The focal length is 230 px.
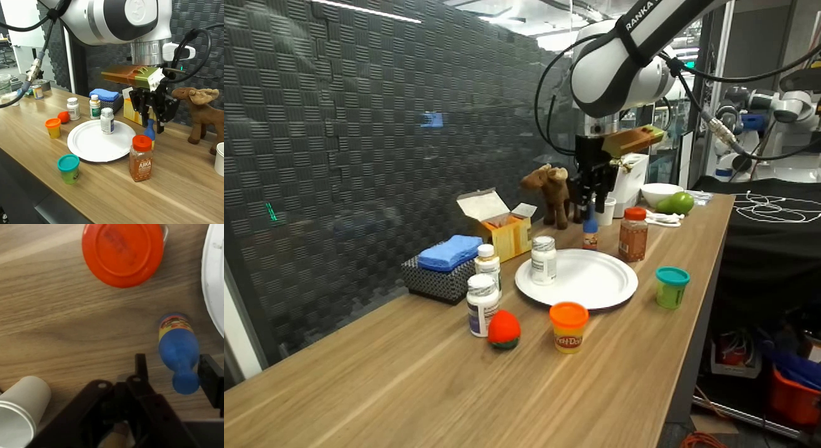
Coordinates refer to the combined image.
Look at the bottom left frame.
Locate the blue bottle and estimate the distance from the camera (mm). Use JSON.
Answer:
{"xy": [179, 348], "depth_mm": 161}

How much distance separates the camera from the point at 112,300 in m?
0.24

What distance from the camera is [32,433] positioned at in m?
0.24

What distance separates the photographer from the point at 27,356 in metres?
0.28

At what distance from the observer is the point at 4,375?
0.993 ft

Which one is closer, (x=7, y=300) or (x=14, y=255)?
(x=14, y=255)

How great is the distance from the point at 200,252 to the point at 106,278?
128mm

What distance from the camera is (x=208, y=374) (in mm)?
143

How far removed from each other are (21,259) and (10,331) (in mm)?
85

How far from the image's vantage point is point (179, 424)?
8.2 cm

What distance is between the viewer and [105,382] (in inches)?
4.77

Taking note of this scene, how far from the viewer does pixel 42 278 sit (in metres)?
0.24

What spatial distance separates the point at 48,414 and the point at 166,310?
21.1 cm

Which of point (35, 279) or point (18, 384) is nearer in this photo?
point (35, 279)

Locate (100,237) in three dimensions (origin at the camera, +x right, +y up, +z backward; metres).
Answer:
(-0.005, 0.050, -0.117)

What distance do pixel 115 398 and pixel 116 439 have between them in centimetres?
18.6

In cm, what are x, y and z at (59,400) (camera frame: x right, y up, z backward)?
(-6.8, -8.4, -30.3)

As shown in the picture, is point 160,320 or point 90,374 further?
point 90,374
